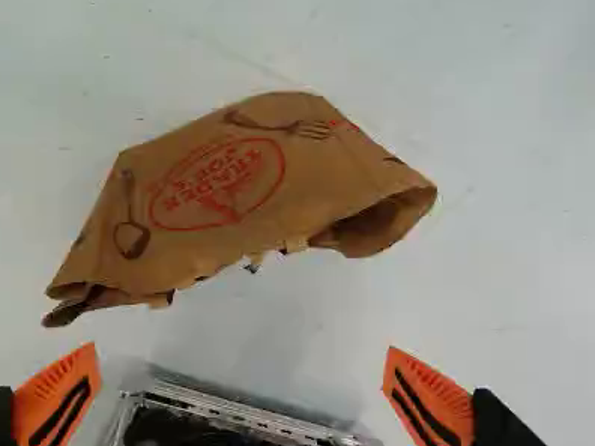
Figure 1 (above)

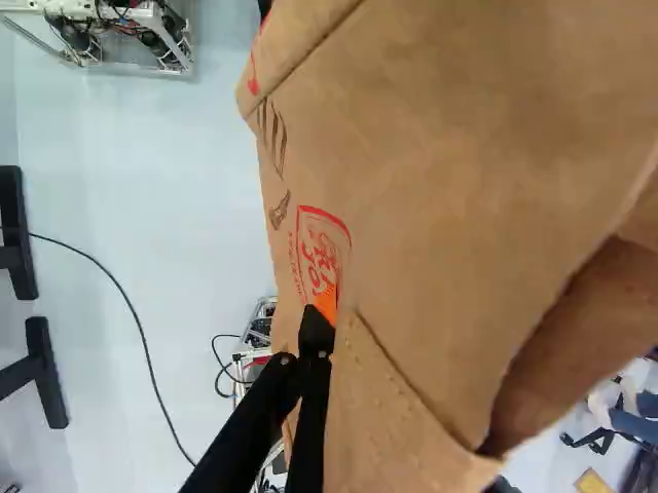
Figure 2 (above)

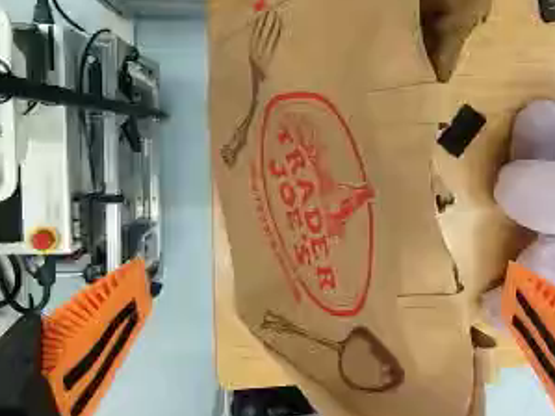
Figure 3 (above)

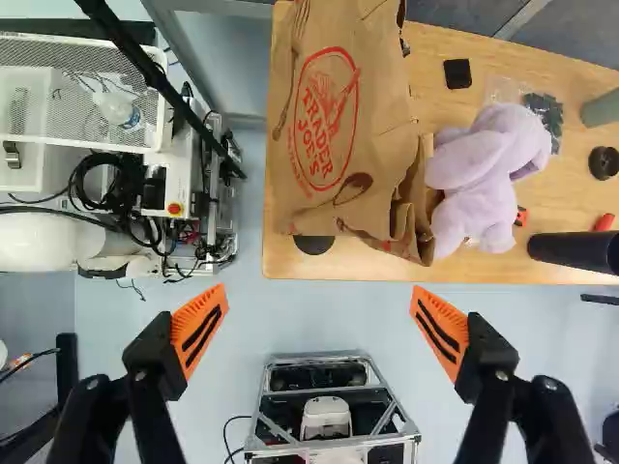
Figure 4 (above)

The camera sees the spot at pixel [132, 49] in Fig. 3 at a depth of 0.896 metres.
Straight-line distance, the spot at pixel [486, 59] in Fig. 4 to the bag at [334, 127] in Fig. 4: 0.538 metres.
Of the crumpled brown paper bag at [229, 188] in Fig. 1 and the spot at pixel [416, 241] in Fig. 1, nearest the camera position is the crumpled brown paper bag at [229, 188] in Fig. 1.
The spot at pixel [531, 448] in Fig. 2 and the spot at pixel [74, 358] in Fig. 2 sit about 2.835 metres from each other.
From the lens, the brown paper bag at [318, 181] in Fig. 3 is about 0.356 metres away.
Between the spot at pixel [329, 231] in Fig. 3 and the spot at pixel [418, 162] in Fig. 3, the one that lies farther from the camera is the spot at pixel [329, 231] in Fig. 3.
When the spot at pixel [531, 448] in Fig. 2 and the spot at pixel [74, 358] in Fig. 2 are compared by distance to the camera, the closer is the spot at pixel [74, 358] in Fig. 2.
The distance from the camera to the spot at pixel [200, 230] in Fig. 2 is 1.170 metres.
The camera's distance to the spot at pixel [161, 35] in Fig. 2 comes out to 0.740 metres.
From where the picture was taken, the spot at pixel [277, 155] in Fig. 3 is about 0.401 metres away.
